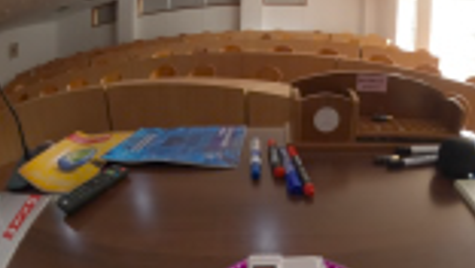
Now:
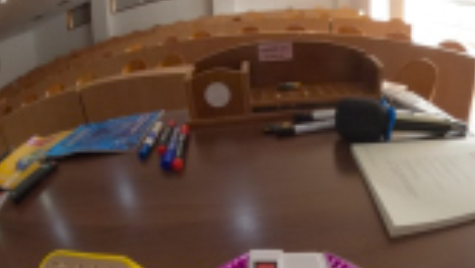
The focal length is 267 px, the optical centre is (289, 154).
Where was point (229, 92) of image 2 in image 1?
[339, 119]
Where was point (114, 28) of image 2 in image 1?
[139, 31]
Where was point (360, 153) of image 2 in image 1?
[466, 188]
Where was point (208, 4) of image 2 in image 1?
[235, 18]
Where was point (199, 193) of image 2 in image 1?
[347, 221]
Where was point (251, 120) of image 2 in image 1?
[355, 148]
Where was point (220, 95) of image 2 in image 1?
[329, 121]
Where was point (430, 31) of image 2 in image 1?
[456, 65]
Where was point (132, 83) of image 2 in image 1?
[165, 90]
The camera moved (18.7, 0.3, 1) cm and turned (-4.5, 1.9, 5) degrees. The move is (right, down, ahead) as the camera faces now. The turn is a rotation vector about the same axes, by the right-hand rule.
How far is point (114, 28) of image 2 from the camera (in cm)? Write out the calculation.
Match in image 1: (139, 31)
Lens distortion: too large to triangulate
Estimated depth ≈ 548.4 cm
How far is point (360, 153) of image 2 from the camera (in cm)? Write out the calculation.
Match in image 1: (466, 188)
Lens distortion: too large to triangulate
Estimated depth ≈ 38.1 cm
